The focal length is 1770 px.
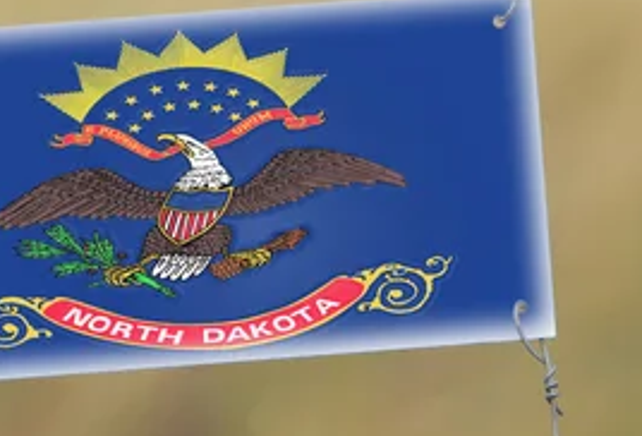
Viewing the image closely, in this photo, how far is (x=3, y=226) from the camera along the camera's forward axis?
3904 mm

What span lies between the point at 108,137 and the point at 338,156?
0.52 m

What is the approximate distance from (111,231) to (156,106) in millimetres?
298

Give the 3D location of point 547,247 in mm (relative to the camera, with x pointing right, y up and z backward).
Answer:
(504, -67, -3994)

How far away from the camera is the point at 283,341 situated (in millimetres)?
3944

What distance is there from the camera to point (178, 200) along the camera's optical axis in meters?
3.95

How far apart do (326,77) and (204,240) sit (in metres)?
0.46

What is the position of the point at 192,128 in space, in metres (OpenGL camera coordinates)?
(-0.29, 0.20, -3.96)

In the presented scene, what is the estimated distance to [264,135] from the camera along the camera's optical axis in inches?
157

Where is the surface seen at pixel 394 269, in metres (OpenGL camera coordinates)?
(0.16, -0.12, -3.97)

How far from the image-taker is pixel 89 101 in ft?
12.9

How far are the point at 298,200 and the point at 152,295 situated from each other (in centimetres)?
39

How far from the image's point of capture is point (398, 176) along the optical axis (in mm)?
3986

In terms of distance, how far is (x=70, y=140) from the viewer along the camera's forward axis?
12.9ft

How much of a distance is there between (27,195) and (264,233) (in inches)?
21.2

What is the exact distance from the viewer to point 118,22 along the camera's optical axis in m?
3.93

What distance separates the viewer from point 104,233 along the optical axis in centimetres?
391

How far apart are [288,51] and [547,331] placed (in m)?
0.85
